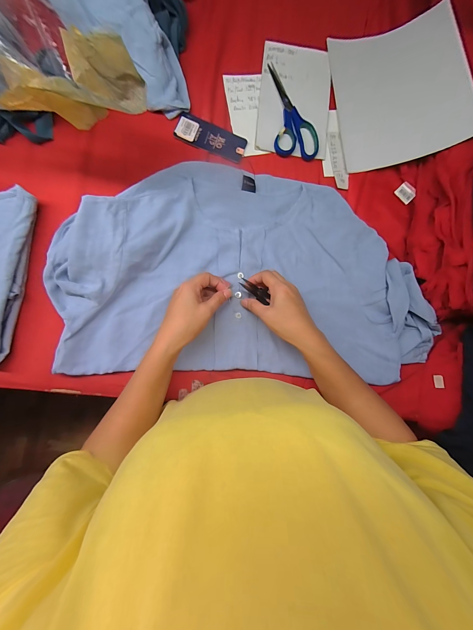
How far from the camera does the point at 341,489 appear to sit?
6.67 inches

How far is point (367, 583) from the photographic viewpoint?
0.125 m

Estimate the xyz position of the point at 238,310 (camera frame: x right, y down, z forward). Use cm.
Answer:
(0.4, -0.7, 39.1)

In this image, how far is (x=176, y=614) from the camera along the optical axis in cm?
11.7

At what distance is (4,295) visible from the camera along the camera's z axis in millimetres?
350

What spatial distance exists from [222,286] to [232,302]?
39 millimetres

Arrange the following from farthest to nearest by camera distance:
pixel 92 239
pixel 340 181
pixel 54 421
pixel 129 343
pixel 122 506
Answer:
pixel 54 421 > pixel 340 181 > pixel 129 343 > pixel 92 239 > pixel 122 506

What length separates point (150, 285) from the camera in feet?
1.279

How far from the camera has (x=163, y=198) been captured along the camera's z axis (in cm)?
38.4

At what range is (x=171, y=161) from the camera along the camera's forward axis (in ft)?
1.346

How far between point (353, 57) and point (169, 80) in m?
0.338

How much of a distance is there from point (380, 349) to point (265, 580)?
36.9cm

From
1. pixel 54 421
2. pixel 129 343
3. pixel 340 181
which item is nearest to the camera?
pixel 129 343

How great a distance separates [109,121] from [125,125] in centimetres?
2.5

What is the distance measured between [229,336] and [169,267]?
0.151 m

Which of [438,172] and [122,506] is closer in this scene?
[122,506]

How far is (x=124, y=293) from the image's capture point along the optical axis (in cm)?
38.3

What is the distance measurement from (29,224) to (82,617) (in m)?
0.442

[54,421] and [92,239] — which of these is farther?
[54,421]

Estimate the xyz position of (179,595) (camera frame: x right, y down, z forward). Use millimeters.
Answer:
(-29, 144, 123)

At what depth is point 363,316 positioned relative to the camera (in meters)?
0.413

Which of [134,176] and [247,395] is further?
[134,176]

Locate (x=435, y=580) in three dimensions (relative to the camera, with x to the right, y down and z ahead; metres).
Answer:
(0.106, 0.142, 0.128)
